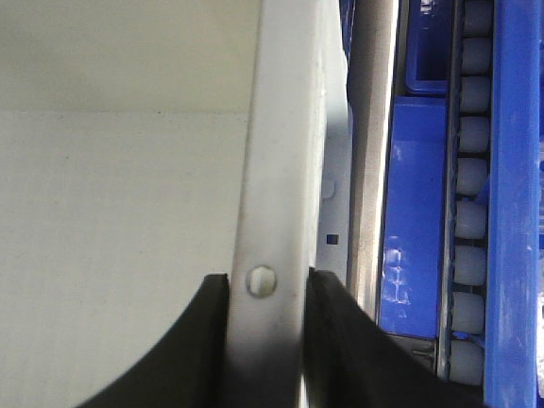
camera-to-point column 530, row 100 distance (inches): 12.0
point column 375, row 175 depth (from camera) (inches): 14.2
point column 342, row 146 camera range (inches): 13.7
farther from camera (point column 229, row 93 vs point column 11, row 178): point column 11, row 178
point column 47, row 406 distance from lens (inches): 12.9
point column 134, row 284 depth from viewpoint (inches): 13.0
